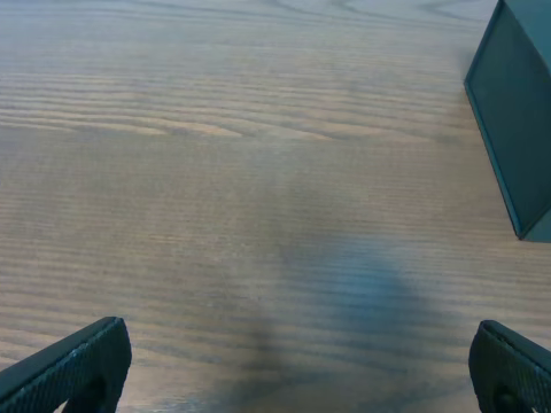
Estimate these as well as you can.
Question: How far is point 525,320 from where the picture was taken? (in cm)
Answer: It's roughly 20.8 centimeters from the lens.

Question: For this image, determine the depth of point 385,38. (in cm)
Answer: Maybe 40.5 centimeters.

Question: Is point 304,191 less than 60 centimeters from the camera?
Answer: Yes.

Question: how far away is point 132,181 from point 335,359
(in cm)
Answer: Around 18.9 centimeters.

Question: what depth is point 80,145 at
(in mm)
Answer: About 307 millimeters from the camera.

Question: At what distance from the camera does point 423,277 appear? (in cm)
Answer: The depth is 22.7 centimeters.

